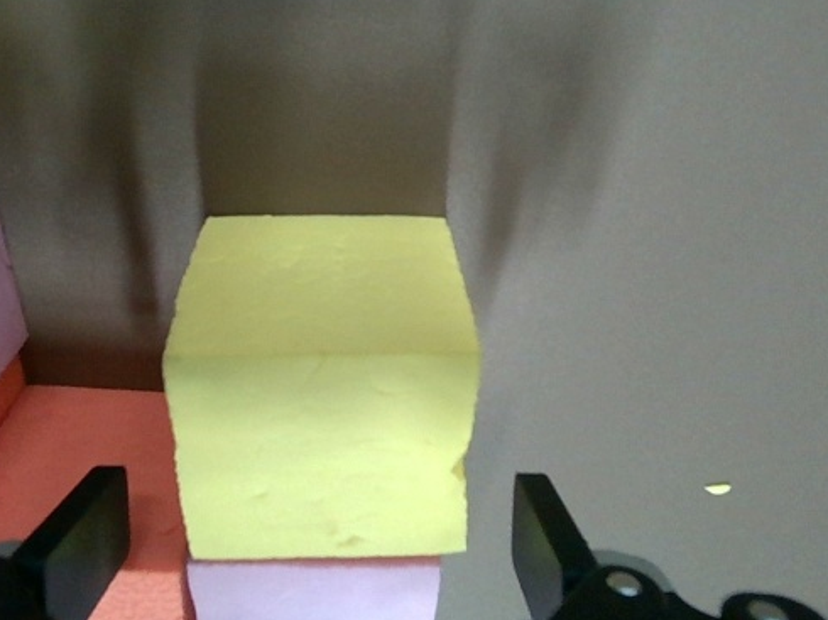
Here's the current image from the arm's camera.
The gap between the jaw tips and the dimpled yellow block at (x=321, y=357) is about seven centimetres.
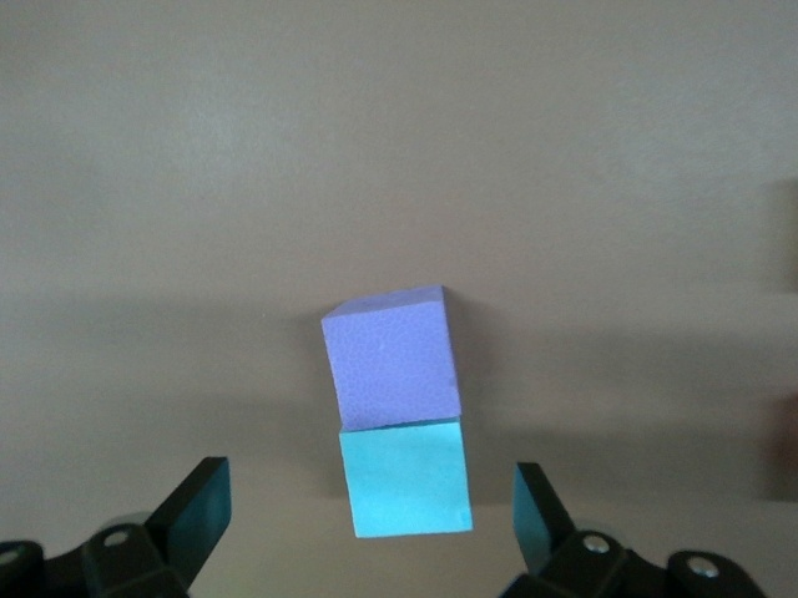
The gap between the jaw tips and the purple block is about eight centimetres.
